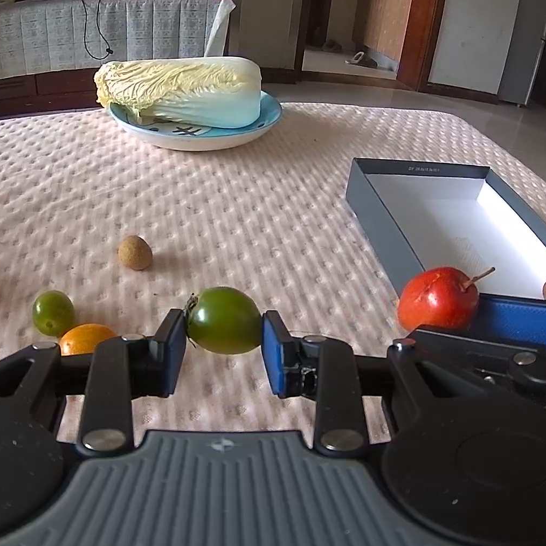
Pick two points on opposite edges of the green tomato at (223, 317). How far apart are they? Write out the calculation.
True size: about 2.6 cm
Edge pixels: (223, 286), (223, 353)
Apparent size = 353 - 286 = 67 px
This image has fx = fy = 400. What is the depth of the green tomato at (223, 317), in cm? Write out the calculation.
Depth = focal length * true size / apparent size = 400 * 2.6 / 67 = 15.5 cm
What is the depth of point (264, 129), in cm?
41.6
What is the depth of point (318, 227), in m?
0.330
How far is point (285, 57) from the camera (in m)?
2.105
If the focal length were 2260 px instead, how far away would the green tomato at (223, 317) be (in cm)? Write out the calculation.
Depth = focal length * true size / apparent size = 2260 * 2.6 / 67 = 87.7 cm
